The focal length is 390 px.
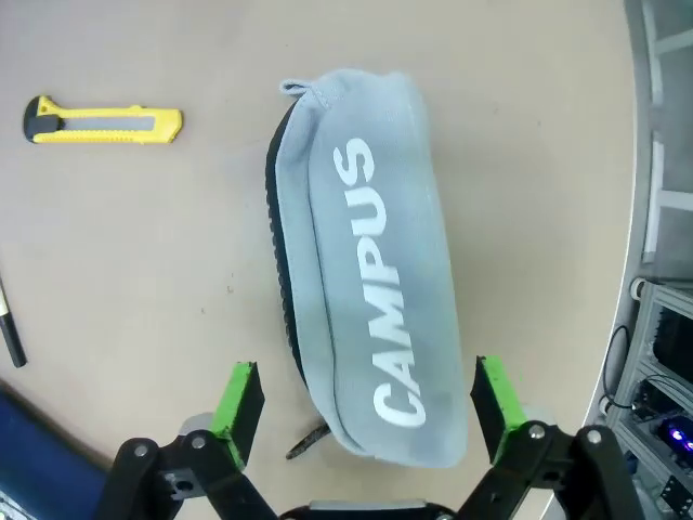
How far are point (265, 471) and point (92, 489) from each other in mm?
162

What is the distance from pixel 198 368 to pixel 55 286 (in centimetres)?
13.7

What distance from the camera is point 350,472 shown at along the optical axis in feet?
0.947

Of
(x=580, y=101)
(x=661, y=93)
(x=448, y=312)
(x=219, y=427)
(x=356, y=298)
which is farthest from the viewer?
(x=661, y=93)

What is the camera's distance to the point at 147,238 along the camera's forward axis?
24.3cm

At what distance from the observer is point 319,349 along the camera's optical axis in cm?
22.5

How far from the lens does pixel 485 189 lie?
0.799 feet

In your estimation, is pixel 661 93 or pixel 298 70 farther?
pixel 661 93

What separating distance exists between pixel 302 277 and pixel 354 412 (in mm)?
85

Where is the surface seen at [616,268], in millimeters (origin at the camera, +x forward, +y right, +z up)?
(258, 215, -1)

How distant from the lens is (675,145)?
1060 mm

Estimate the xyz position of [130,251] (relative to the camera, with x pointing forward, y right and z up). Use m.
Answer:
(0.245, -0.152, 0.011)

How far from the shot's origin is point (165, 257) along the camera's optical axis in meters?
0.246

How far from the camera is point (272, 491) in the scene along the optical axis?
292mm

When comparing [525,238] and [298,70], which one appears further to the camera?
[525,238]

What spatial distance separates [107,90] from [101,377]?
0.222m

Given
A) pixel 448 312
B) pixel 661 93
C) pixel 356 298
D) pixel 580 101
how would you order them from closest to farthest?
pixel 448 312 → pixel 356 298 → pixel 580 101 → pixel 661 93

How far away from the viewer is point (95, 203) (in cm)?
23.7

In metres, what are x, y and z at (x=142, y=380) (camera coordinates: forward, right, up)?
(0.266, -0.159, -0.089)

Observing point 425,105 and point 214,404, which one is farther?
point 214,404

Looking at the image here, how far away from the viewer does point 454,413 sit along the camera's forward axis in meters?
0.194

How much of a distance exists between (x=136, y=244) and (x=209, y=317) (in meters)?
0.073

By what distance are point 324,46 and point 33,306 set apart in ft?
1.002
